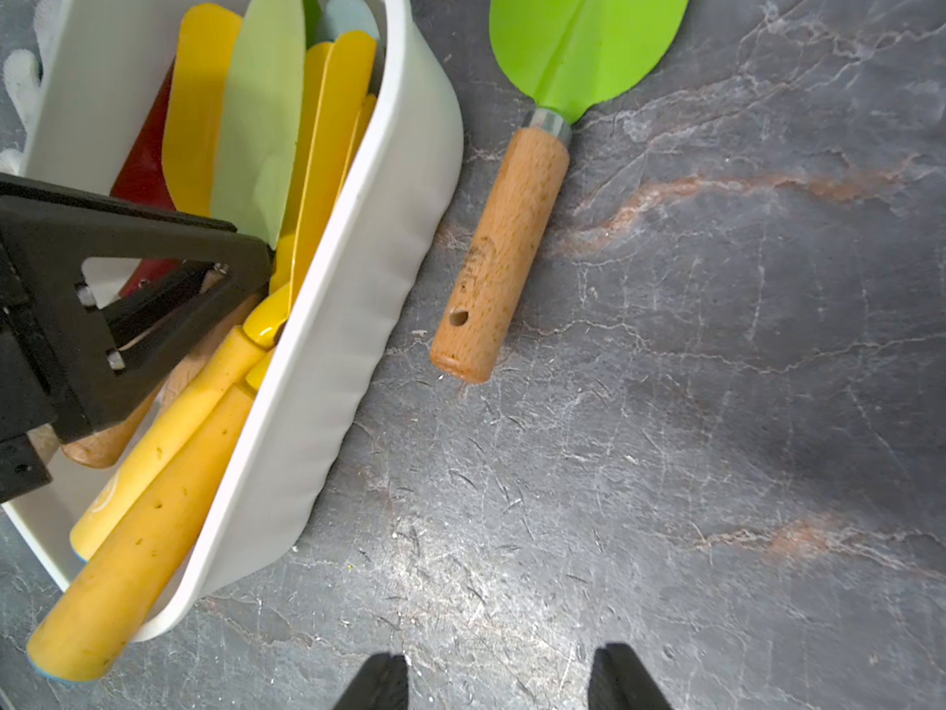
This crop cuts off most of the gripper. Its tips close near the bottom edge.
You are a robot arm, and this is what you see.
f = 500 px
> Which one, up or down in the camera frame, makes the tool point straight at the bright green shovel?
up
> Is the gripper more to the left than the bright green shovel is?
yes
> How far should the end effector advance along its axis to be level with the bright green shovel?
151 mm
